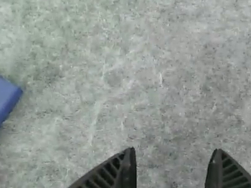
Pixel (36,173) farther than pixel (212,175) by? 2.4in
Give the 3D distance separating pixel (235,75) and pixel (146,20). 3.1in
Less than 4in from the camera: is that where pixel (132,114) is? nope
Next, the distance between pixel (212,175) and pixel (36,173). 4.4in
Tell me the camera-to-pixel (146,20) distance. 8.6in
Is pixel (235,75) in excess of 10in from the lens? nope
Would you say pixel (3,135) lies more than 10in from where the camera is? nope
